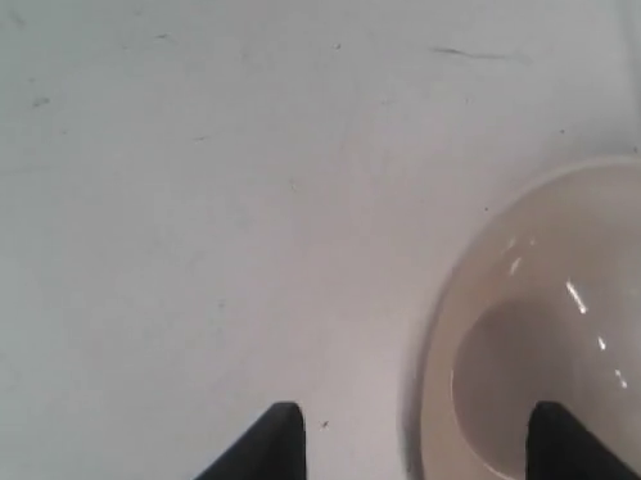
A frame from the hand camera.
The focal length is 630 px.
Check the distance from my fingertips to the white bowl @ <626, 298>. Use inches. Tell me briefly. About 4.5 in.
